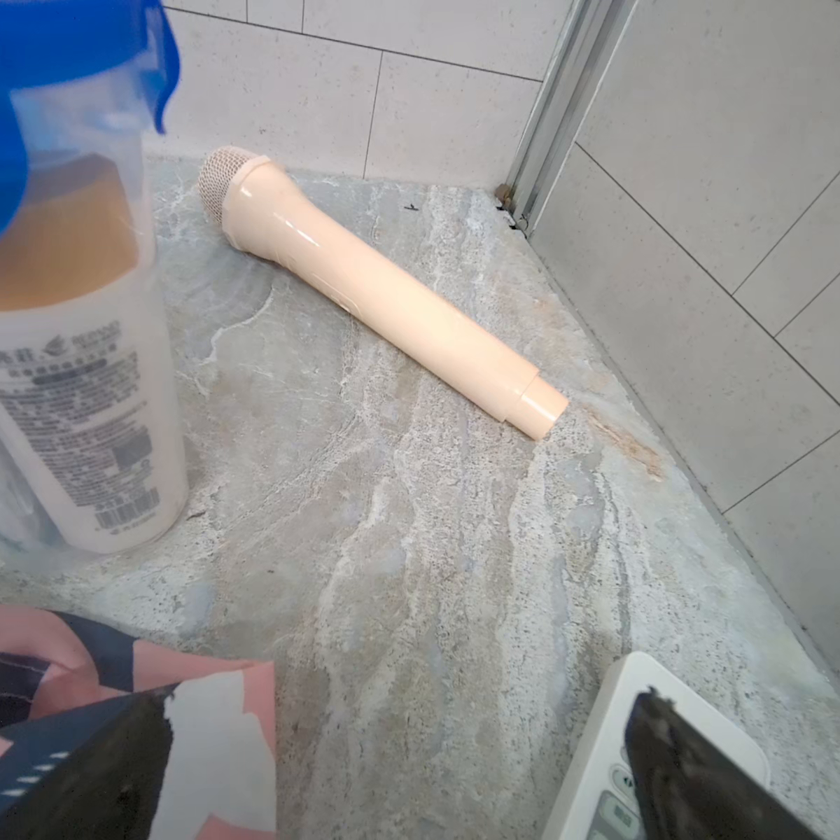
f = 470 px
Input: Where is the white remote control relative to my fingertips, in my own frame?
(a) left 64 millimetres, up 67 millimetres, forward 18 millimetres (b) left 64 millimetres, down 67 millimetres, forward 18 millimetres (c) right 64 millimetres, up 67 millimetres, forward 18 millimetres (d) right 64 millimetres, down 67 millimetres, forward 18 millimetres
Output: d
